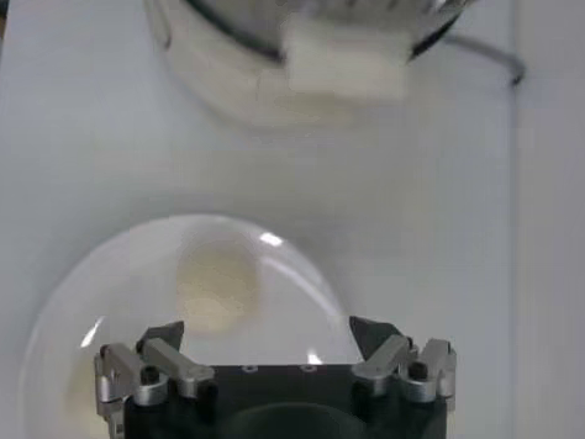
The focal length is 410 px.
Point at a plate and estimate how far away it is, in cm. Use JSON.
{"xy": [151, 279], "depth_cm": 39.6}
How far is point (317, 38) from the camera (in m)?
0.243
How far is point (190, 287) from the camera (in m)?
0.404
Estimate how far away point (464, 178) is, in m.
0.481
